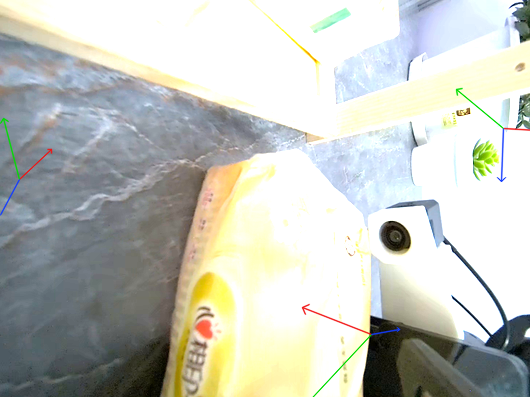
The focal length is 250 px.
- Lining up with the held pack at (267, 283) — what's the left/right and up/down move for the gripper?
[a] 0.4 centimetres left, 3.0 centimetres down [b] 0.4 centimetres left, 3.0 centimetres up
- [b] 0.4 centimetres left, 3.0 centimetres up
